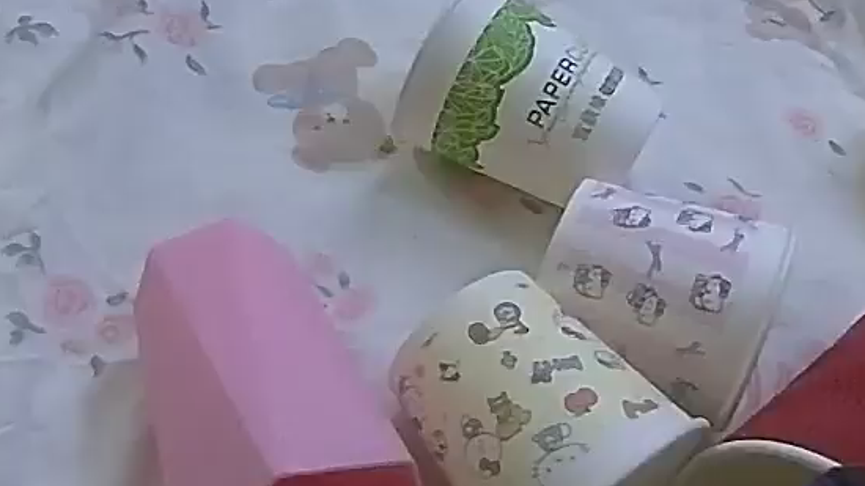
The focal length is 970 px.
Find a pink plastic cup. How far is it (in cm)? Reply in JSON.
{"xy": [258, 427], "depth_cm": 22.6}
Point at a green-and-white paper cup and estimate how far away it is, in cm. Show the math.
Pixel: (526, 96)
Edge pixels: (422, 49), (639, 157)
Apparent size = sqrt((639 - 422)^2 + (157 - 49)^2) = 242 px
Physical size ≈ 8.2 cm
Distance = focal length * physical size / apparent size = 970 * 8.2 / 242 = 32.9 cm
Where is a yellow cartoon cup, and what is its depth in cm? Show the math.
Pixel: (533, 427)
Edge pixels: (444, 474), (623, 359)
Apparent size = sqrt((623 - 444)^2 + (474 - 359)^2) = 213 px
Physical size ≈ 5.6 cm
Distance = focal length * physical size / apparent size = 970 * 5.6 / 213 = 25.5 cm
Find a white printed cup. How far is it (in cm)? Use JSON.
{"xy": [667, 285], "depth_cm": 27.5}
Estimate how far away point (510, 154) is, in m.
0.332
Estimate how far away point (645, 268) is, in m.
0.279
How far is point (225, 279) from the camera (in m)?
0.266
